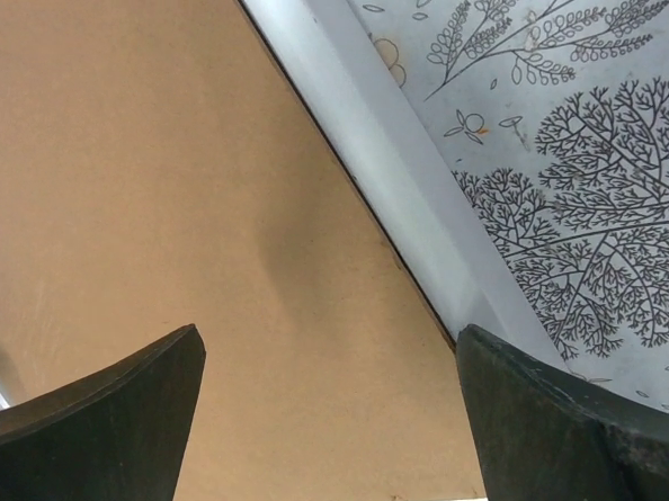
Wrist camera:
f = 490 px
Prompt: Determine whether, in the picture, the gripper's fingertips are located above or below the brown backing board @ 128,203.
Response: below

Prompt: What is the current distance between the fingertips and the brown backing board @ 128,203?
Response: 0.136m

